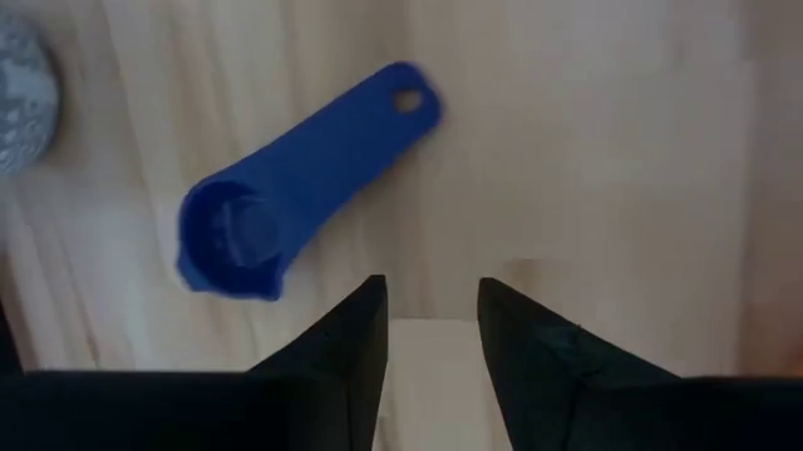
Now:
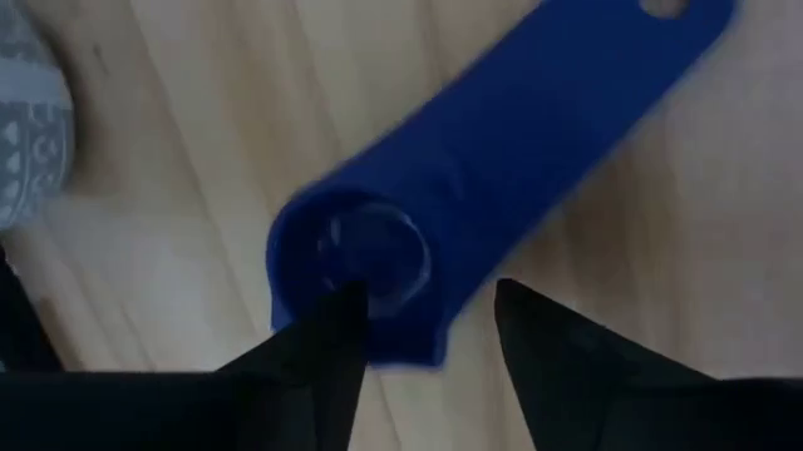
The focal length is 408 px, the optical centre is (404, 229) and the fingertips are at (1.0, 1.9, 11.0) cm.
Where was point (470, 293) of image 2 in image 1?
[298, 251]
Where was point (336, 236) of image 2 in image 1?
[227, 213]
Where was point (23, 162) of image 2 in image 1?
[16, 136]
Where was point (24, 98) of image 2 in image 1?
[25, 95]
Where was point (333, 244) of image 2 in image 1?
[224, 219]
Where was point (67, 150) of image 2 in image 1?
[48, 132]
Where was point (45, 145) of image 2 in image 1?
[34, 127]
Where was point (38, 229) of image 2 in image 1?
[10, 191]
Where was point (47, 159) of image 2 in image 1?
[32, 136]
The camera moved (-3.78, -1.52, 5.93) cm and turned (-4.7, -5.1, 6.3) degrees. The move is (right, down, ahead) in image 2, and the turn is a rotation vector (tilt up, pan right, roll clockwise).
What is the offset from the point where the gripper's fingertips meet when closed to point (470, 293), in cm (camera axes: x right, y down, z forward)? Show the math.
In image 1: (298, 251)
Lens distortion: small
Corrected for the turn = (298, 251) rotated by (4.7, 5.1, -6.3) degrees = (337, 227)
Shift in x = 337 - 470 = -133 px
Pixels from centre = 337 - 404 = -67 px
Depth = (focal length * move right - pixels from centre * move ahead) / shift = (408 * (-3.78) - (-67) * 5.93) / (-133) = (-1542.24 - (-397.31)) / (-133) = -1144.93 / (-133) = 8.6 cm
Right of the camera = (x - centre x) * depth / focal length = (470 - 404) * 8.6 / 408 = 1.4 cm
Down from the camera = (y - centre y) * depth / focal length = (293 - 229) * 8.6 / 408 = 1.3 cm
From the fingertips = (right, down, depth) - fingertips = (1.4, 1.3, 8.6) - (1.0, 1.9, 11.0) = (0.4, -0.6, -2.4) cm
Would closing now pinch that exact spot? maybe
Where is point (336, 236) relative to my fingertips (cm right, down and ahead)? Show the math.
In image 1: (227, 213)
Lens distortion: small
Corrected for the turn = (227, 213) rotated by (4.7, 5.1, -6.3) degrees = (265, 198)
Shift in x = 265 - 336 = -71 px
Pixels from centre = 265 - 404 = -139 px
Depth = (focal length * move right - pixels from centre * move ahead) / shift = (408 * (-3.78) - (-139) * 5.93) / (-71) = (-1542.24 - (-824.27)) / (-71) = -717.97 / (-71) = 10.1 cm
Right of the camera = (x - centre x) * depth / focal length = (336 - 404) * 10.1 / 408 = -1.7 cm
Down from the camera = (y - centre y) * depth / focal length = (236 - 229) * 10.1 / 408 = 0.2 cm
From the fingertips = (right, down, depth) - fingertips = (-1.7, 0.2, 10.1) - (1.0, 1.9, 11.0) = (-2.7, -1.7, -0.9) cm
Would closing now pinch that exact spot? no
